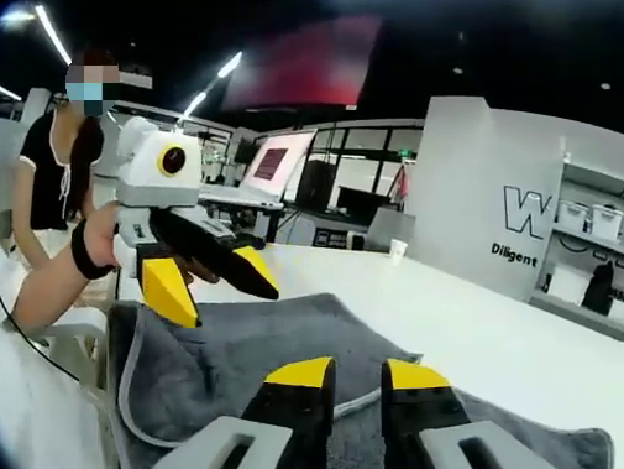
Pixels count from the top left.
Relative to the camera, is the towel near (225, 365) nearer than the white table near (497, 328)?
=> yes
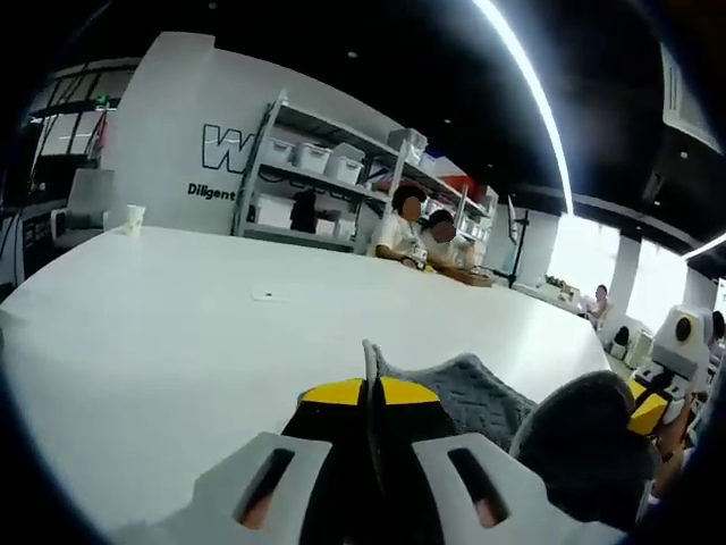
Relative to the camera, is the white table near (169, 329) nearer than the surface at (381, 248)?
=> yes
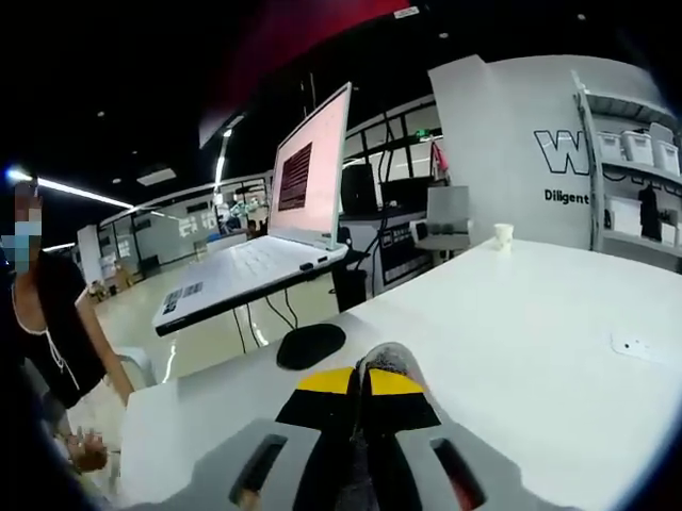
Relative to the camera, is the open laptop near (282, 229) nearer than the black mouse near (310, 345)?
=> no
